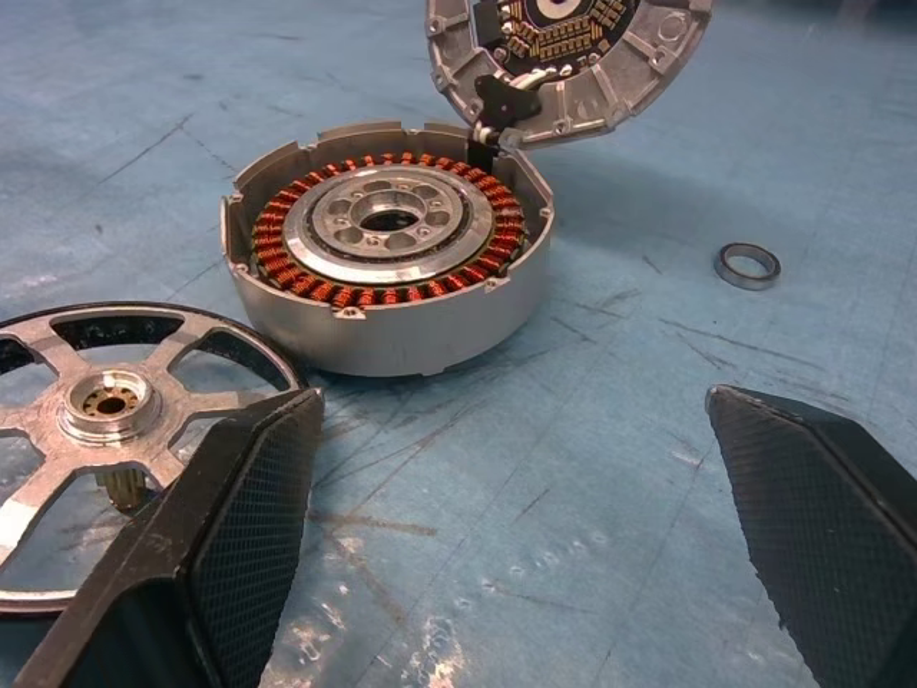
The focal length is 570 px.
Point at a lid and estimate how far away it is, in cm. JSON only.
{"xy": [539, 72], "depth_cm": 19.2}
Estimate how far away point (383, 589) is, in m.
0.13
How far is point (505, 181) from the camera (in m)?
0.20
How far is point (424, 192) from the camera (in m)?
0.18
